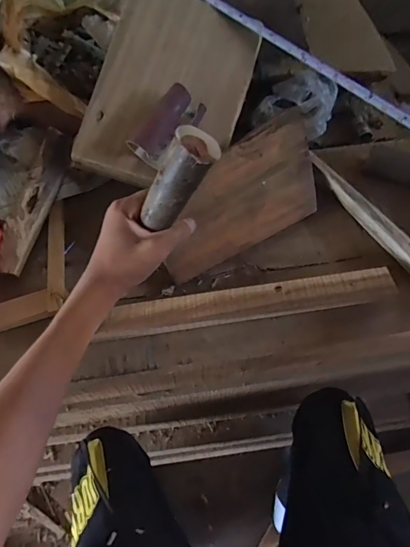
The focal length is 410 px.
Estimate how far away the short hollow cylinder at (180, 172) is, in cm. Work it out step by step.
Endpoints: (205, 132), (151, 231)
Real size ~ 8.7 cm
Size in the image = sqrt((205 - 151)**2 + (231 - 132)**2) = 113 px
Distance = focal length * real size / size in the image = 410 * 8.7 / 113 = 31.6 cm
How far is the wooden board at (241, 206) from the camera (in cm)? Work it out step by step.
Endpoints: (165, 261), (313, 181)
Real size ~ 21.5 cm
Size in the image = sqrt((313 - 165)**2 + (261 - 181)**2) = 168 px
Distance = focal length * real size / size in the image = 410 * 21.5 / 168 = 52.5 cm
